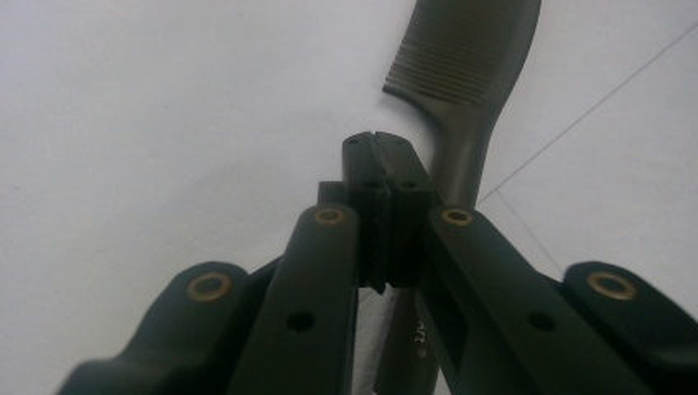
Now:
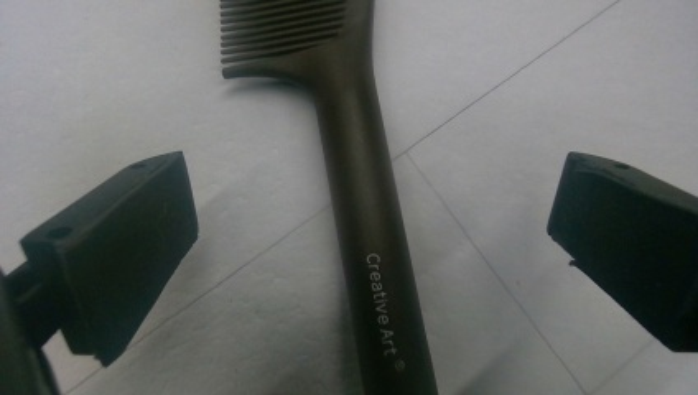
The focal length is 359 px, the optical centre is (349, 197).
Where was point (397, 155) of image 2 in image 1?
[489, 193]
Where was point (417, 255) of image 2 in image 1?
hidden
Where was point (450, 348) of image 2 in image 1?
hidden
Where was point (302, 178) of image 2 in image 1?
hidden
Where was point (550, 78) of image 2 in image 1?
[598, 130]
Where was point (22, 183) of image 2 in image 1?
[191, 219]
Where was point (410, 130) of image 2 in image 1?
[498, 172]
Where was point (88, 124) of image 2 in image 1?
[242, 169]
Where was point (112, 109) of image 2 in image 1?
[262, 156]
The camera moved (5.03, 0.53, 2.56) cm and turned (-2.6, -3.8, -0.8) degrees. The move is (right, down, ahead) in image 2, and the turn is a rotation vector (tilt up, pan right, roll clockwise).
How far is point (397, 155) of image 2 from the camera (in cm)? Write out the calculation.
In image 1: (489, 193)
Lens distortion: small
With the camera's turn undone = (489, 193) rotated by (2.6, 3.8, 0.8) degrees = (518, 179)
Disparity in x = 518 - 397 = 121 px
Pixels from centre = 518 - 349 = 169 px
Depth = (focal length * move right - pixels from centre * move ahead) / disparity = (359 * 5.03 - 169 * 2.56) / 121 = (1805.77 - 432.64) / 121 = 1373.13 / 121 = 11.3 cm
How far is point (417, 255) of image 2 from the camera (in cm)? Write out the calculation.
In image 1: hidden, so can't triangulate
Depth by eye ≈ 11.0 cm
